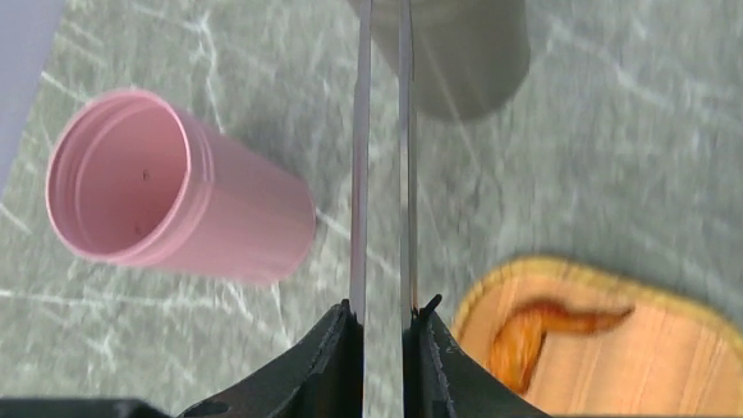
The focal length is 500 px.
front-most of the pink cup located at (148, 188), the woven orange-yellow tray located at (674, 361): the woven orange-yellow tray
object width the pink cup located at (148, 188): 9.5cm
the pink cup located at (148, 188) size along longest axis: 18.0cm
